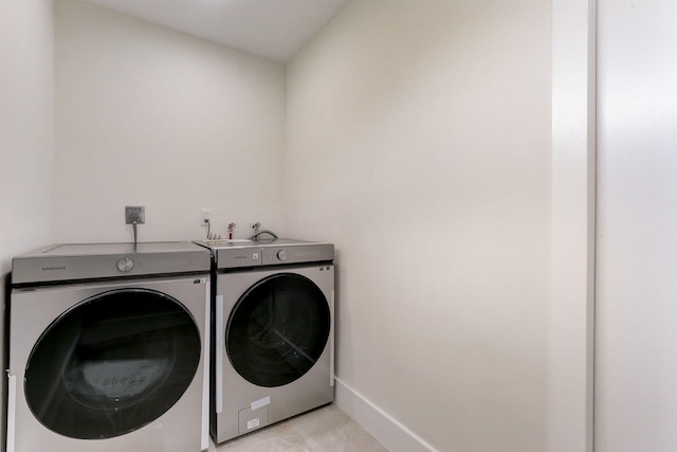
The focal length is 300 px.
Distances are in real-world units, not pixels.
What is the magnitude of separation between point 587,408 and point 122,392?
1642 mm

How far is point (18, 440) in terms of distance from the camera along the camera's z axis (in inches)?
41.3

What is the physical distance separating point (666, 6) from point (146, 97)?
2.38 m

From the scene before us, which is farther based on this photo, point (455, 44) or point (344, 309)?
point (344, 309)

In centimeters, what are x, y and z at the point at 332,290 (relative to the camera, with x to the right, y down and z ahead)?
(-3, 38, 176)

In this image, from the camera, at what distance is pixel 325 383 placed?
1736 millimetres

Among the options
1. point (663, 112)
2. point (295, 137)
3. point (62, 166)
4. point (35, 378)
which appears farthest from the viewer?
point (295, 137)

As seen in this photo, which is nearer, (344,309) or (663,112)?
(663,112)

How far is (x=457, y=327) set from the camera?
115cm

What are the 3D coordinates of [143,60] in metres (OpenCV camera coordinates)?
(-1.26, -1.06, 1.91)

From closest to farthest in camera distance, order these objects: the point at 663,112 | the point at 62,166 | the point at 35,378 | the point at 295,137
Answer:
the point at 663,112
the point at 35,378
the point at 62,166
the point at 295,137

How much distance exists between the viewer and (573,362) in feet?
2.74

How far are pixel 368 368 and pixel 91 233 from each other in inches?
70.7

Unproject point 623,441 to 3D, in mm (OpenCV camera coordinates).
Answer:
(759, 575, 790)

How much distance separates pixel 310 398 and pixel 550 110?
1736 mm

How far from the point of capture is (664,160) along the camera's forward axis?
730 millimetres

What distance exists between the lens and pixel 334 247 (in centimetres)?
183

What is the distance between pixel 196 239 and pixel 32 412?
3.82 ft

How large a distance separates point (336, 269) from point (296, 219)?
2.04ft

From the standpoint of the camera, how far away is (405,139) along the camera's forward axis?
137cm

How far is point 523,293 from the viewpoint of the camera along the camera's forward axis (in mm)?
961

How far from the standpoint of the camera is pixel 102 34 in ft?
5.89

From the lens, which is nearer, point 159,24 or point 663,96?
point 663,96
